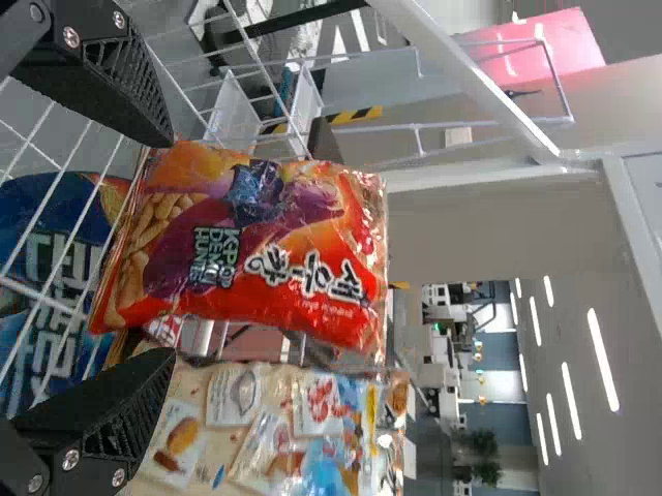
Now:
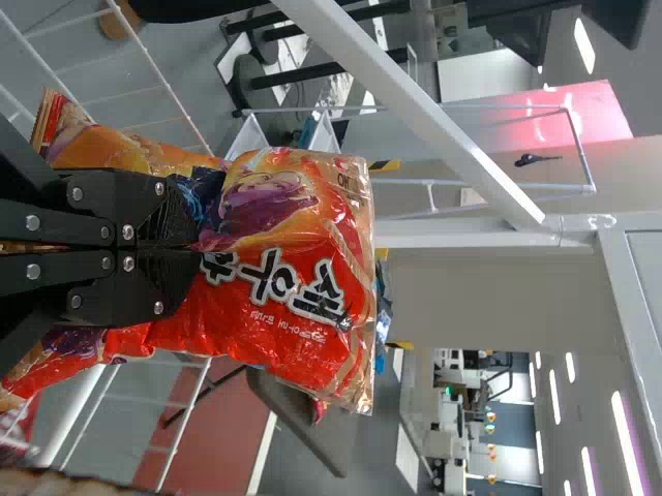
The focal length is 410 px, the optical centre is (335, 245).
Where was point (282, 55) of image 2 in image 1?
[250, 4]
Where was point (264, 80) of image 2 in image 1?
[236, 34]
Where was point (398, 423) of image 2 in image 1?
[394, 359]
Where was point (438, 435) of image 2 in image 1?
[430, 367]
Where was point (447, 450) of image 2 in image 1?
[440, 379]
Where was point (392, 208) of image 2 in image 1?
[380, 155]
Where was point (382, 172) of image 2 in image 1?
[367, 119]
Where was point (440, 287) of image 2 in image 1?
[431, 227]
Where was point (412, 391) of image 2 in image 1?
[404, 329]
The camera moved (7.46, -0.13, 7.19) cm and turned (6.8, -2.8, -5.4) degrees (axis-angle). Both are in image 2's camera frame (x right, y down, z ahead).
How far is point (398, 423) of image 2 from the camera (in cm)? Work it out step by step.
Same point in image 1: (394, 359)
Lens distortion: small
With the camera's turn undone = (394, 359) rotated by (-6.8, 2.8, 5.4) degrees = (404, 421)
Parallax in x = 404 − 398 = 6 px, too small to triangulate
Estimated depth ≈ 536.3 cm
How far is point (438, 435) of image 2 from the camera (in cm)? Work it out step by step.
Same point in image 1: (430, 367)
Lens distortion: small
With the camera's turn undone = (430, 367) rotated by (-6.8, 2.8, 5.4) degrees = (441, 434)
Parallax in x = 441 − 438 = 3 px, too small to triangulate
Estimated depth ≈ 640.4 cm
